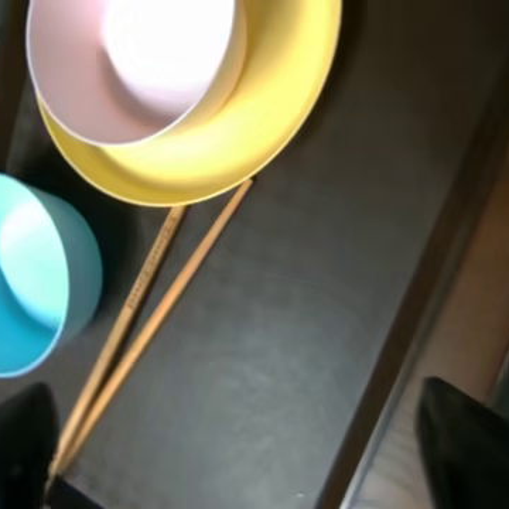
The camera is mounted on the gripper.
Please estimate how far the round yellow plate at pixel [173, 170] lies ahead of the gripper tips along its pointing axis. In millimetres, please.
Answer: 187 millimetres
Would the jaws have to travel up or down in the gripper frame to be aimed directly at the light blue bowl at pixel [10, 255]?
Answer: Down
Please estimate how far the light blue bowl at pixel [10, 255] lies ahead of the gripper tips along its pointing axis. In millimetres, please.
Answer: 215 millimetres
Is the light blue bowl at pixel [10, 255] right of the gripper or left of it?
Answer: Left
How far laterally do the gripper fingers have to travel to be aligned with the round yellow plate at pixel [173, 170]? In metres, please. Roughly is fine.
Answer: Left by 0.03 metres
